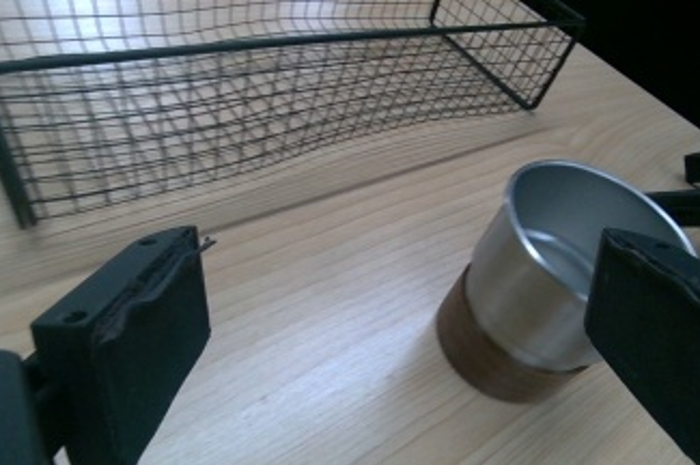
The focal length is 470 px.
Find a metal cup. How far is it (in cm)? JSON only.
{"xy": [518, 293], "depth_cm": 17.0}
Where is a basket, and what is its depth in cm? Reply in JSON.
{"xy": [138, 100], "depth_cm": 28.3}
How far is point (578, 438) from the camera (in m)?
0.21
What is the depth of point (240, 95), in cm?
31.1
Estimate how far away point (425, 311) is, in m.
0.24
